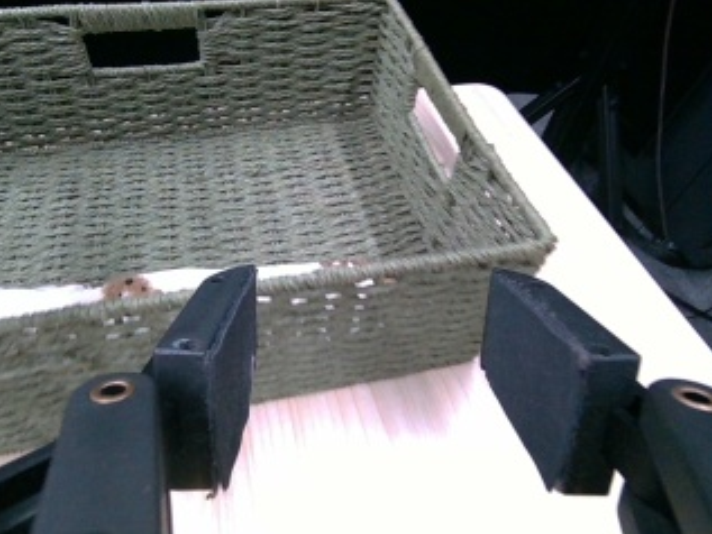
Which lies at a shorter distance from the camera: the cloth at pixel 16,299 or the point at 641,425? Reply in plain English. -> Comparing how far the cloth at pixel 16,299 and the point at 641,425 are from the camera, the nearer is the point at 641,425.
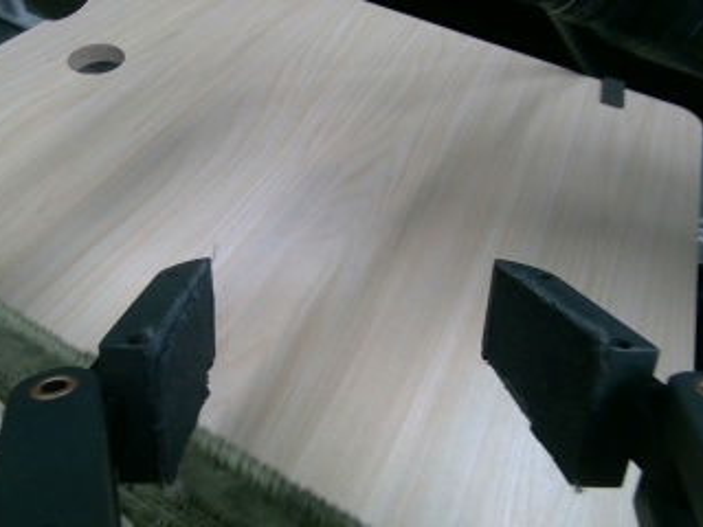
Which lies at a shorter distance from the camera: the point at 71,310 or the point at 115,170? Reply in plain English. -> Comparing how far the point at 71,310 and the point at 115,170 are from the camera, the nearer is the point at 71,310.
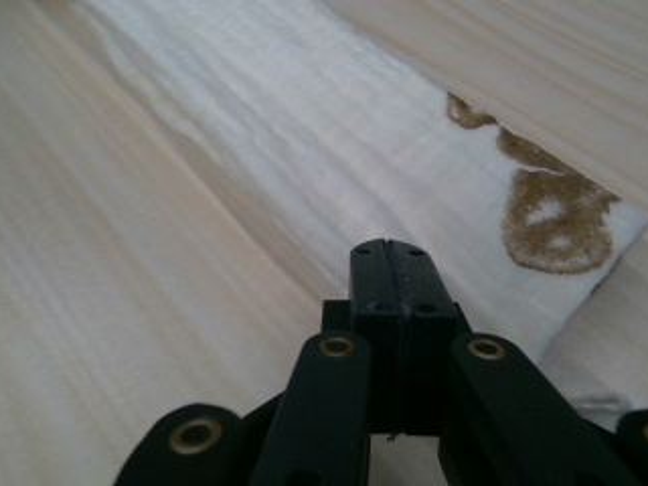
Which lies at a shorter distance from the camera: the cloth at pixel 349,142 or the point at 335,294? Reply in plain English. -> Comparing how far the cloth at pixel 349,142 and the point at 335,294 are from the camera, the nearer is the point at 335,294.
